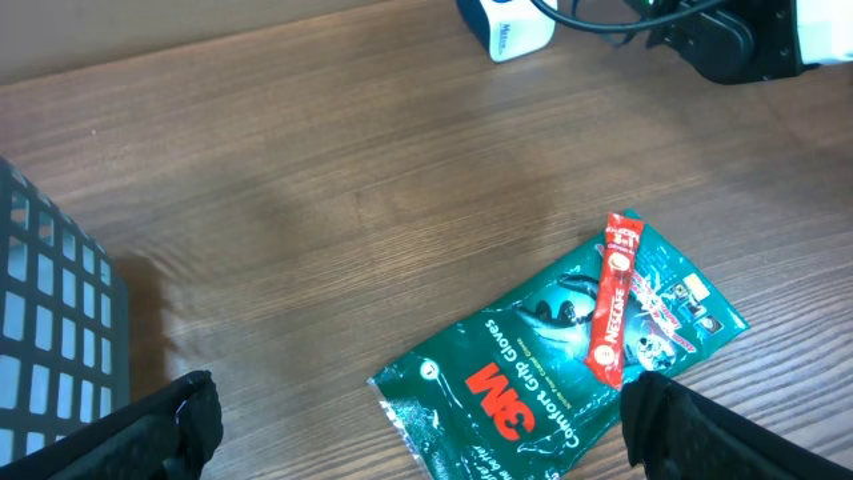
1. Is the green foil pouch near x=499, y=406 less than 40 cm from where the fingers end?
yes
2. What's the left-right separation from the fingertips to the red packet near x=605, y=362?
right: 14.2 cm
3. If the hand keeps moving straight where it points, how far until the fingertips are level with the red packet near x=605, y=362?
about 19.5 cm
